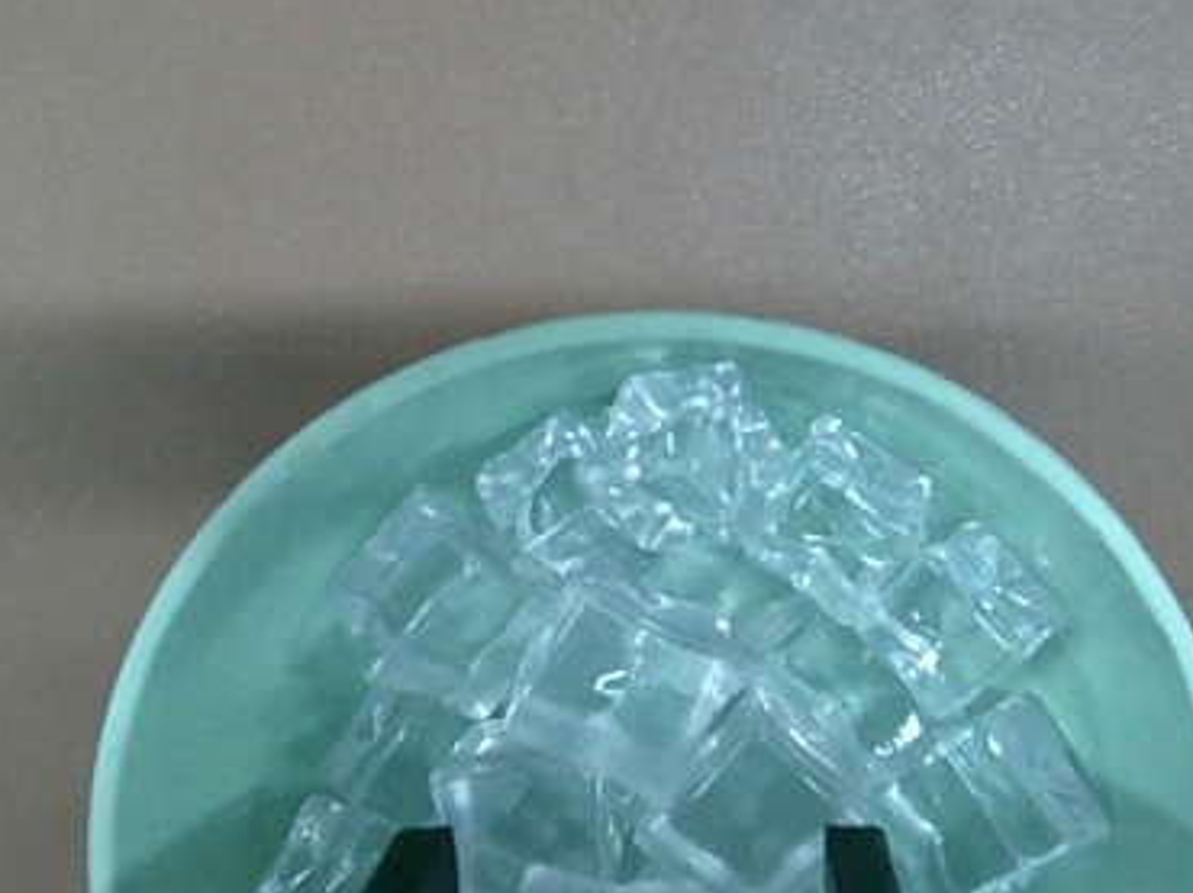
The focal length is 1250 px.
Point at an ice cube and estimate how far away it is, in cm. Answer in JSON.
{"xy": [959, 617], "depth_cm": 16.7}
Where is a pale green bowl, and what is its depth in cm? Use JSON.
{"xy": [214, 739], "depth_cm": 15.8}
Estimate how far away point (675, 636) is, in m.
0.167
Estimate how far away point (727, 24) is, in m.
0.183
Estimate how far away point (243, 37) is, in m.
0.183
